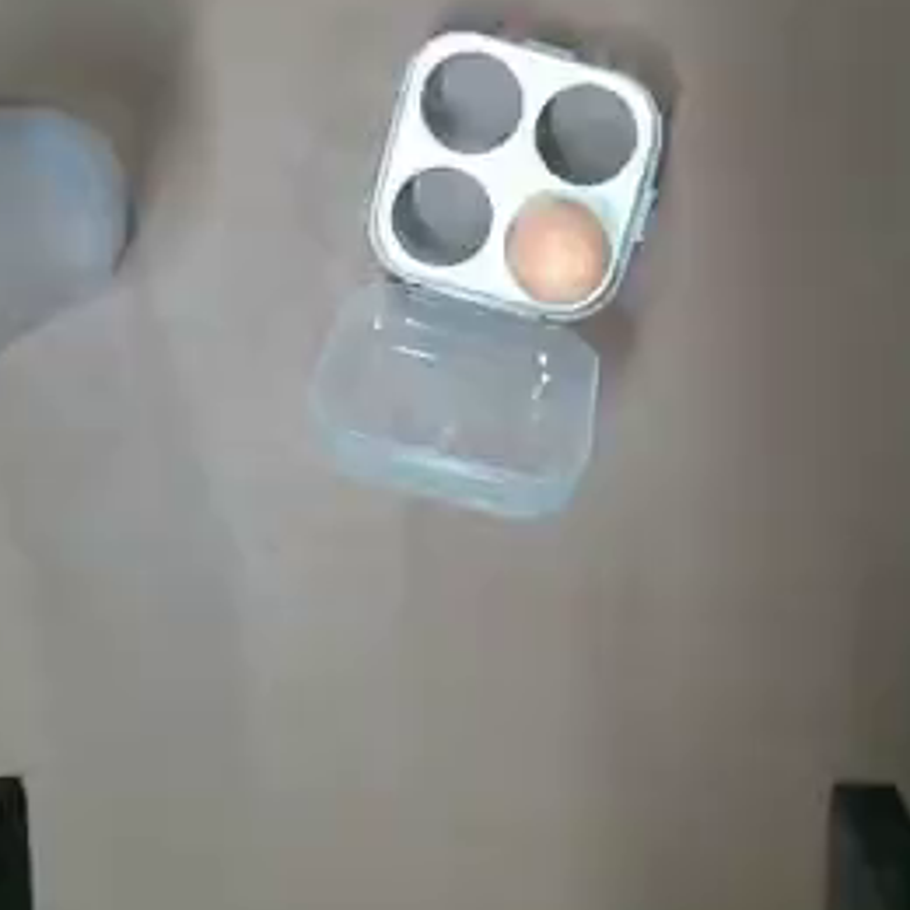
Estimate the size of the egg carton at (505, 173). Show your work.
True size ≈ 10.9 cm
Edges: (386, 142), (650, 211)
Size in pixels = sqrt((650 - 386)^2 + (211 - 142)^2) = 273 px
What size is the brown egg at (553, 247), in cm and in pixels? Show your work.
True size ≈ 4.3 cm
Edges: (518, 212), (595, 289)
Size in pixels = sqrt((595 - 518)^2 + (289 - 212)^2) = 109 px
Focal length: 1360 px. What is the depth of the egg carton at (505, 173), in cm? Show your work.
Depth = focal length * true size / size in pixels = 1360 * 10.9 / 273 = 54.3 cm
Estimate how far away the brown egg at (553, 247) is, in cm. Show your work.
Depth = focal length * true size / size in pixels = 1360 * 4.3 / 109 = 53.7 cm
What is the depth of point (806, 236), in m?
0.576
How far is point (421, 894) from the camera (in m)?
0.650
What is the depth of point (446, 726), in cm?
63.0
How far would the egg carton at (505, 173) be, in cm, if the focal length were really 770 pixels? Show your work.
Depth = focal length * true size / size in pixels = 770 * 10.9 / 273 = 30.7 cm
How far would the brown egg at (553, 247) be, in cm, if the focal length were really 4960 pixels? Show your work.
Depth = focal length * true size / size in pixels = 4960 * 4.3 / 109 = 195.7 cm
